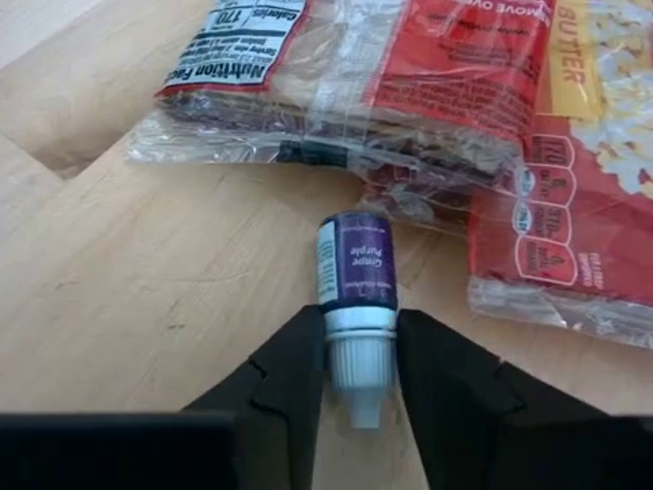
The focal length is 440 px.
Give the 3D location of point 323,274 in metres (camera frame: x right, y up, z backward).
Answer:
(-0.001, -0.007, -0.105)

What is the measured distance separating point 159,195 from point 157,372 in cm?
4.8

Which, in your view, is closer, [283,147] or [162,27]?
[283,147]

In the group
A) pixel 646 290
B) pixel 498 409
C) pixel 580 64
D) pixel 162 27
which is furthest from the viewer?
pixel 162 27

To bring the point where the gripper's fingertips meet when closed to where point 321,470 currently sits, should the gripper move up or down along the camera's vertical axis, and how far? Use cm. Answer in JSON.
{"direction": "down", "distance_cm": 3.2}

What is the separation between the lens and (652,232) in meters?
0.104

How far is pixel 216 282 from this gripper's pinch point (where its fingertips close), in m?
0.038

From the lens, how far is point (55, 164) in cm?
12.1

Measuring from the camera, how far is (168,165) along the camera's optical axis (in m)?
0.126

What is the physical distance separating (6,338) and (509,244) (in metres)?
0.120

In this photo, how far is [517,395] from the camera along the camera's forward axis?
63 mm

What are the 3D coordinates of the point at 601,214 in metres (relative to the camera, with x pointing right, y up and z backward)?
(0.065, 0.007, -0.104)

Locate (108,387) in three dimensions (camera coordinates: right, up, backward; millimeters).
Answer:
(-51, -33, -101)

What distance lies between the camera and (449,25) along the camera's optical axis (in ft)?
0.381

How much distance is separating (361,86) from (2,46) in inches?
4.57

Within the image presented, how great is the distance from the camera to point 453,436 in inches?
2.84

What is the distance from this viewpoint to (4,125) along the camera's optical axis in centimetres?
12.4

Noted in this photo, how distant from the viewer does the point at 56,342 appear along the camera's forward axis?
4.06 inches

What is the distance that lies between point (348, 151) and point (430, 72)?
28 millimetres

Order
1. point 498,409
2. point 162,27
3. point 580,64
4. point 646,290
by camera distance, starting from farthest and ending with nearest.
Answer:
point 162,27
point 580,64
point 646,290
point 498,409

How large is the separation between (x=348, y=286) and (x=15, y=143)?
0.104m

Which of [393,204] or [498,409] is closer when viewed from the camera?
[498,409]

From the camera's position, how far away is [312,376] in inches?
3.07

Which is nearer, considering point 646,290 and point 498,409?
point 498,409

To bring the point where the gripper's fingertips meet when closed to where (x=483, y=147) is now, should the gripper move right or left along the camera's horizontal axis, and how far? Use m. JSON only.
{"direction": "right", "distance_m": 0.029}

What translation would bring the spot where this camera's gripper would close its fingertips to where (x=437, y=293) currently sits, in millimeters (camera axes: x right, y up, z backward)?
(23, 6, -12)
